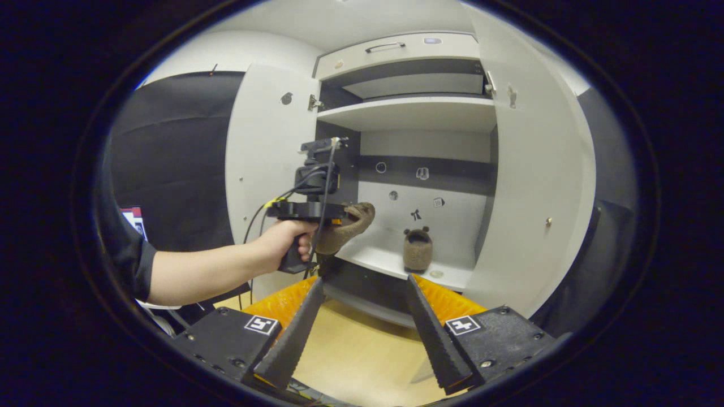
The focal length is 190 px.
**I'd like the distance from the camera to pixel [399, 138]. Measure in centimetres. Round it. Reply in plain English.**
Pixel [399, 138] is at a depth of 63 cm.

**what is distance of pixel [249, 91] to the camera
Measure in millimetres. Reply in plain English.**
In camera coordinates, pixel [249, 91] has a depth of 261 mm.

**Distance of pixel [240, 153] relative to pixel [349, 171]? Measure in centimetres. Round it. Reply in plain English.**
Measured point to point, pixel [349, 171] and pixel [240, 153] are 44 cm apart.

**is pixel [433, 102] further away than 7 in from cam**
yes

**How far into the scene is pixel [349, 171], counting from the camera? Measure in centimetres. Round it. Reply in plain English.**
Pixel [349, 171] is at a depth of 69 cm.

